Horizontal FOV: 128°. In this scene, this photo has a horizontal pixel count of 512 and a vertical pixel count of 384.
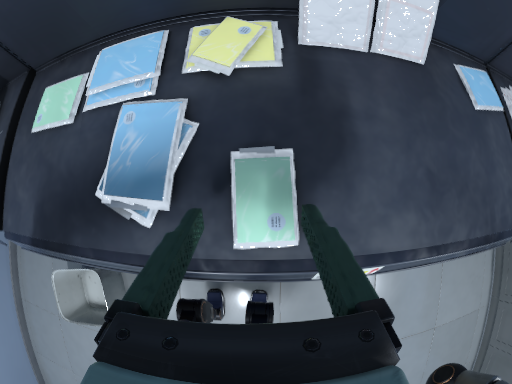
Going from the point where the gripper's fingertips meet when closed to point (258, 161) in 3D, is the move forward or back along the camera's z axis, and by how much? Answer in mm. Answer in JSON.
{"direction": "forward", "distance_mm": 40}

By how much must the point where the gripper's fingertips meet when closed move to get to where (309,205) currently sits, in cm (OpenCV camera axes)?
(4.1, -0.9, -0.8)

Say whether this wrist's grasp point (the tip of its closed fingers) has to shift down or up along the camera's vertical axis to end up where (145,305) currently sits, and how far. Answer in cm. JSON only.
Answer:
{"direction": "down", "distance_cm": 2.5}

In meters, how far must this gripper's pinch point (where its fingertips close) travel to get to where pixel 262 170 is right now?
0.05

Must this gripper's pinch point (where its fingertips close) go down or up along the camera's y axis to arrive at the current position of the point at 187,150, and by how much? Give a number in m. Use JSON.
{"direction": "up", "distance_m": 0.060}

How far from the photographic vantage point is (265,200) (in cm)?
20.1

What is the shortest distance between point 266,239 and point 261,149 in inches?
3.26

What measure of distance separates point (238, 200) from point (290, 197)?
0.05m

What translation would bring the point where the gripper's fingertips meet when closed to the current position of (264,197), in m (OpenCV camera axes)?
(0.011, -0.013, 0.035)

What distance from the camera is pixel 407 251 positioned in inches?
7.70

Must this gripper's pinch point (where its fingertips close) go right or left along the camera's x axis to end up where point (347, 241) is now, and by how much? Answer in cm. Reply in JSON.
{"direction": "right", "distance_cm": 8.9}

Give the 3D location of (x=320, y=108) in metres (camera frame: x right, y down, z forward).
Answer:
(0.067, -0.087, 0.222)

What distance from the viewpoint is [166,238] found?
12.2 centimetres

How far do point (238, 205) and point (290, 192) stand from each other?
0.05 m

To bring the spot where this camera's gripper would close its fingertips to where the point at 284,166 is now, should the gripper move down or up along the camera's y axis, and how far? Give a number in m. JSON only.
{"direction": "up", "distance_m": 0.041}

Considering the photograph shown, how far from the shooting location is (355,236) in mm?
201

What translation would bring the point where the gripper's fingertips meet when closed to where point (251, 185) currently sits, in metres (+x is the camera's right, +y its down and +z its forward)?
(-0.001, -0.024, 0.037)

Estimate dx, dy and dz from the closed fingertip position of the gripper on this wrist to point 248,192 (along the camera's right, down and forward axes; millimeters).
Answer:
(-4, -18, 36)

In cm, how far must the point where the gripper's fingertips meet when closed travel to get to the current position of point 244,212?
3.4

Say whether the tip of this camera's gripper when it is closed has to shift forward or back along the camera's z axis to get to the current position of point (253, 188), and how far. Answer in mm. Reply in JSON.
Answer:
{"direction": "forward", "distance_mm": 36}
